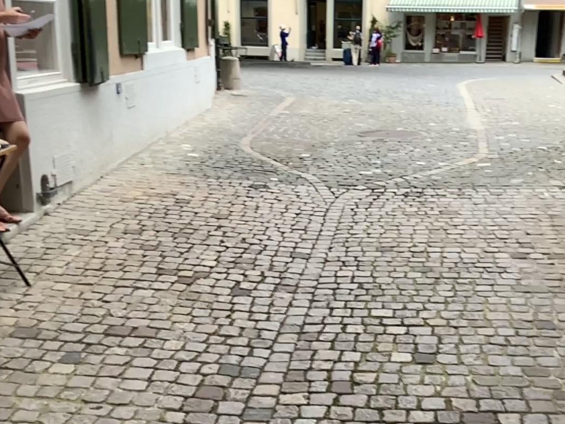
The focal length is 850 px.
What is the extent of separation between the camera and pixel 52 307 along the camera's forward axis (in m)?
3.87

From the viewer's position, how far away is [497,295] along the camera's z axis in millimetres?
4014

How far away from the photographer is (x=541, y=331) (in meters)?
3.56

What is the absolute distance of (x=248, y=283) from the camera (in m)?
4.25

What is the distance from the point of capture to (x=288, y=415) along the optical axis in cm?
290

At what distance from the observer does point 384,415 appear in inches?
113

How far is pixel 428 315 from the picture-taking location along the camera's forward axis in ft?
12.4

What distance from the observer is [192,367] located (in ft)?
10.8

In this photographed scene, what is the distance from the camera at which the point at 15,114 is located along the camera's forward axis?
4.89m
